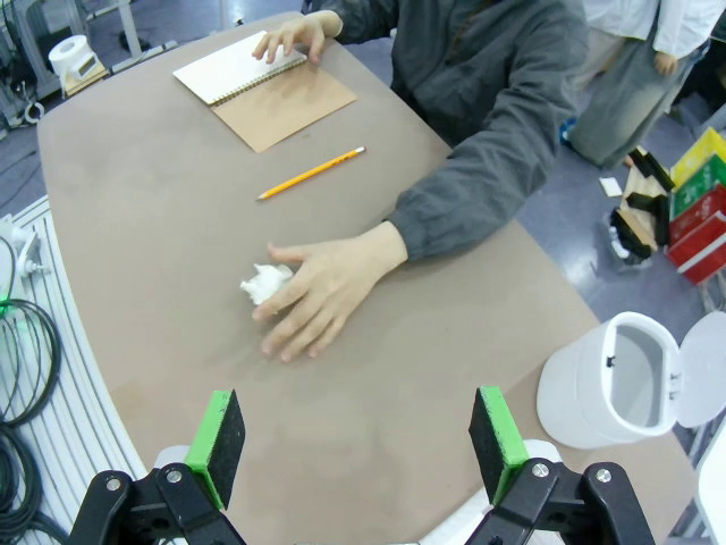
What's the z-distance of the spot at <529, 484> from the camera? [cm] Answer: 8.2 cm.
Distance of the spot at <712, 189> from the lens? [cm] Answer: 155.5 cm.
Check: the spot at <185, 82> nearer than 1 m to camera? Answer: Yes.
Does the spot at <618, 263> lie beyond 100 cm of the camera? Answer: Yes.
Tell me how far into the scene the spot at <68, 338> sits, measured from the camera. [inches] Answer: 21.8 in.
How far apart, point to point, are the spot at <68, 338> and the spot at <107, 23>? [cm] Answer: 278.7 cm.
